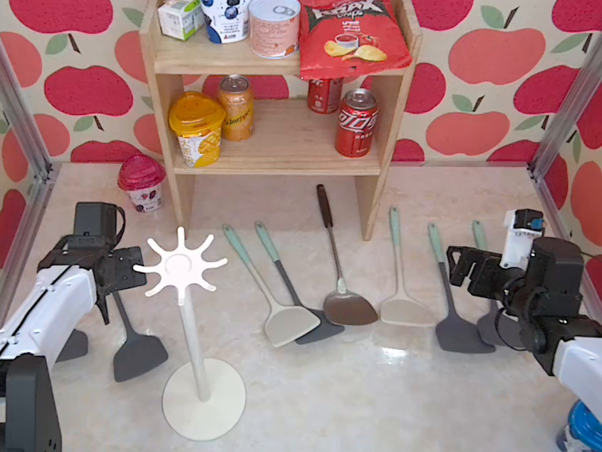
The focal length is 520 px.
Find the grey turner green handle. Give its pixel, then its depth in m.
(457, 337), 0.925 m
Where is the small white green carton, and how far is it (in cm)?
(182, 16), 78.4 cm
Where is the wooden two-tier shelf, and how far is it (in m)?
(288, 137), 0.988 m
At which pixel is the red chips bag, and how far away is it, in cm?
(340, 36), 76.0 cm
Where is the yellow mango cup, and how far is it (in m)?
(196, 117), 0.866 m
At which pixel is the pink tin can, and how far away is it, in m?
(273, 18), 0.745 m
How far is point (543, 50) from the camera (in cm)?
104.5
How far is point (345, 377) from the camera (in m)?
0.914
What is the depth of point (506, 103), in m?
1.152
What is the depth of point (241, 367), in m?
0.918
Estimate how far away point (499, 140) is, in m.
1.227
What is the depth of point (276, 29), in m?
0.746
